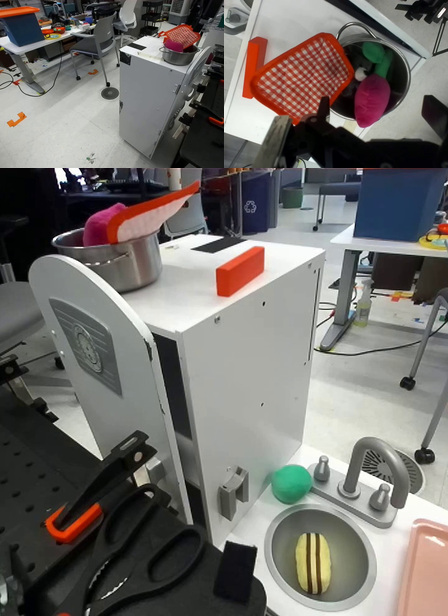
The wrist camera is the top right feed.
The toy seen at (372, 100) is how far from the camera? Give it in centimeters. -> Around 21.2 cm.
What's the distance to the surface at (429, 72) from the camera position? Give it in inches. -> The camera is 45.8 in from the surface at (429, 72).
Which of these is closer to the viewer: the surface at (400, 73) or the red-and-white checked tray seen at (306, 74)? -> The red-and-white checked tray seen at (306, 74) sits closer.
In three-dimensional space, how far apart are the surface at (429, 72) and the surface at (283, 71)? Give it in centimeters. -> roughly 121.1 cm
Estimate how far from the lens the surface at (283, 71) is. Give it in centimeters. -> Around 18.4 cm.
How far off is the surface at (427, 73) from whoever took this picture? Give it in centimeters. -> 116.6 cm, roughly.
